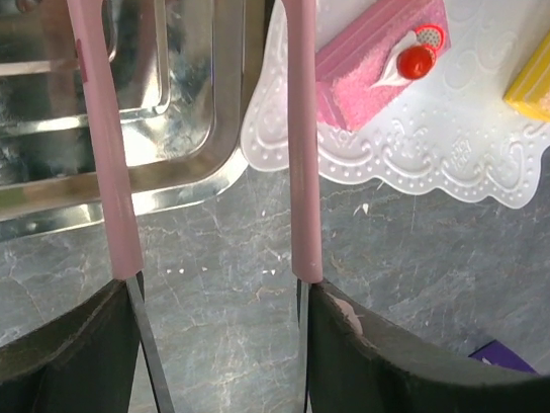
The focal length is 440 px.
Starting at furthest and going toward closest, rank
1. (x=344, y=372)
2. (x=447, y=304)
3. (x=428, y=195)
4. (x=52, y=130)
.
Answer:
(x=447, y=304) > (x=428, y=195) > (x=52, y=130) > (x=344, y=372)

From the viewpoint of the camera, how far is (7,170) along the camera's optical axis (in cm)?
16.8

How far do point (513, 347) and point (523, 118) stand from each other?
29.7 centimetres

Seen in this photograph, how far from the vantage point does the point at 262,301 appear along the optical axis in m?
0.275

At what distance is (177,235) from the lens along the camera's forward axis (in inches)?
8.79

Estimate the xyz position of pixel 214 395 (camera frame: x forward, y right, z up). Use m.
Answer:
(0.290, -0.041, -0.128)

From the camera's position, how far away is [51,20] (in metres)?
0.156

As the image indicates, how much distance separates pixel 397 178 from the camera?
25.9 centimetres

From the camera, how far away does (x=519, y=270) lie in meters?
0.429

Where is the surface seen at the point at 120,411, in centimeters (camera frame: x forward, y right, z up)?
(10.9, -4.0, -5.4)

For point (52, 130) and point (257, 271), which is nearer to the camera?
point (52, 130)

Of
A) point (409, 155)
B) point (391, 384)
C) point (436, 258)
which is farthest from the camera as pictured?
point (436, 258)

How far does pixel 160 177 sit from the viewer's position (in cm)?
19.8

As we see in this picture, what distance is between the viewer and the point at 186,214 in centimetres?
22.1

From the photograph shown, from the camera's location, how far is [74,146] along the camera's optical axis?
7.01 inches

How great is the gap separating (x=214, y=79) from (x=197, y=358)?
0.170 m

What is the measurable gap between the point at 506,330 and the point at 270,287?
1.056ft

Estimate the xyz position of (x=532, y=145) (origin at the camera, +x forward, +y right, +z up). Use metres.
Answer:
(0.321, 0.174, 0.041)

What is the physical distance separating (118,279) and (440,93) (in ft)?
0.736

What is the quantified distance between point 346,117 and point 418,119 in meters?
0.089

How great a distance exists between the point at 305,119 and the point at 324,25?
4.24 inches

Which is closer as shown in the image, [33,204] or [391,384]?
[391,384]

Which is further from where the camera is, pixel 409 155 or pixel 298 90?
pixel 409 155
